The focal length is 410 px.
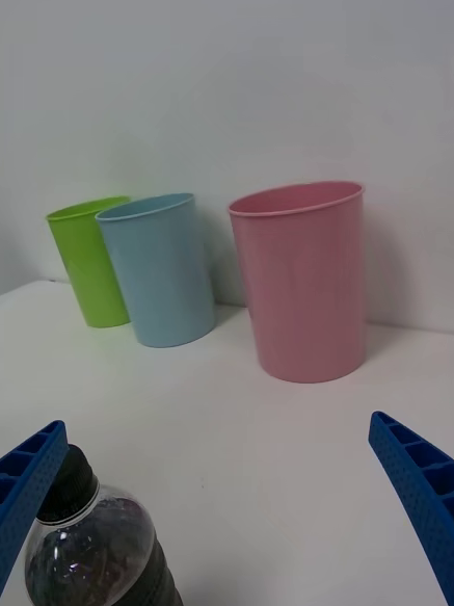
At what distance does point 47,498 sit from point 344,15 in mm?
562

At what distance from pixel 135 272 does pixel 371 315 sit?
0.36 metres

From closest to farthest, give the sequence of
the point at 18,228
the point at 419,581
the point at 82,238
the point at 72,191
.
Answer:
the point at 419,581
the point at 82,238
the point at 72,191
the point at 18,228

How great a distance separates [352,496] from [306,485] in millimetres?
41

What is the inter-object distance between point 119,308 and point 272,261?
0.40 metres

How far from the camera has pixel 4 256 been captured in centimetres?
122.8

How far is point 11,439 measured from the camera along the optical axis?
509mm

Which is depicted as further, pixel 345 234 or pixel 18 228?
pixel 18 228

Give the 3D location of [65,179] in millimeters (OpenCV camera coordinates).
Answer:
(-357, -274, 898)

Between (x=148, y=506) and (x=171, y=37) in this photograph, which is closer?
(x=148, y=506)

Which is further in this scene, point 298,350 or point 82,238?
point 82,238

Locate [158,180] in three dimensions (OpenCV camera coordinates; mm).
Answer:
(-125, -223, 747)

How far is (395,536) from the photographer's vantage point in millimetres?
315

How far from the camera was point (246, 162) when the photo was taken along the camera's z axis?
2.069ft

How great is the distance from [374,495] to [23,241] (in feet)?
3.59

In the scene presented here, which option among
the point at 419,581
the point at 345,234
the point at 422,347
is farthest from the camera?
the point at 422,347

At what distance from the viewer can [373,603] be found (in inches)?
10.80

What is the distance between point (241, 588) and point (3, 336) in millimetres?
732

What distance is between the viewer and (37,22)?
2.458 ft

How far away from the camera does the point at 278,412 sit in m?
0.47

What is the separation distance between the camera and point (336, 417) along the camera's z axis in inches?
17.69

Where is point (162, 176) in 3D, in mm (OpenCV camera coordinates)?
(-116, -228, 738)

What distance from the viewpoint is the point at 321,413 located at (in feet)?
1.51
